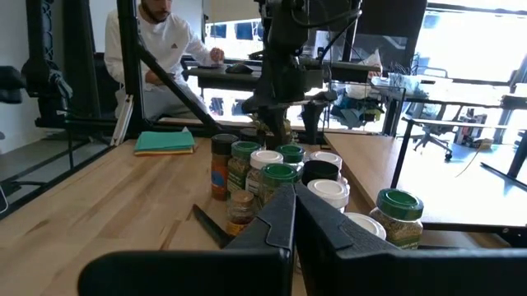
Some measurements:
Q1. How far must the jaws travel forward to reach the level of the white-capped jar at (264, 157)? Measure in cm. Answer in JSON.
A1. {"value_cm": 23.1}

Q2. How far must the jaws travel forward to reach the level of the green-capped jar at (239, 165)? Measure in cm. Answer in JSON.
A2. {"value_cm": 26.2}

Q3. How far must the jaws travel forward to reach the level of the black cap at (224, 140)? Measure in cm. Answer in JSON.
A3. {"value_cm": 29.9}

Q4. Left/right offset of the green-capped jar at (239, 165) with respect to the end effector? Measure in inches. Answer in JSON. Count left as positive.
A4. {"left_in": 2.1}

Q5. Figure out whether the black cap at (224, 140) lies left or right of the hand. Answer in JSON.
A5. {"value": "left"}

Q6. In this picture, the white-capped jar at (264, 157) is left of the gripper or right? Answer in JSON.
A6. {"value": "left"}

